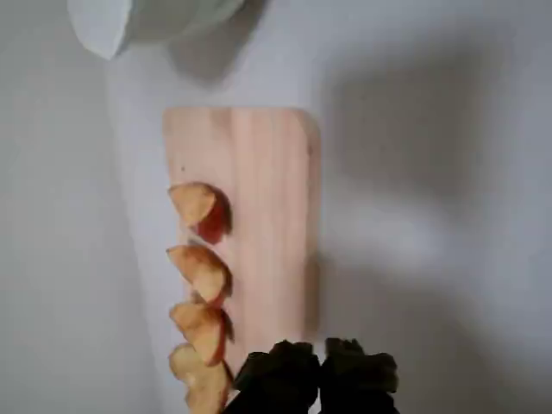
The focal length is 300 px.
I'd like to know the width of the apple slice at <200, 323>. Answer in m. Return JSON. Answer: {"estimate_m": 0.02}
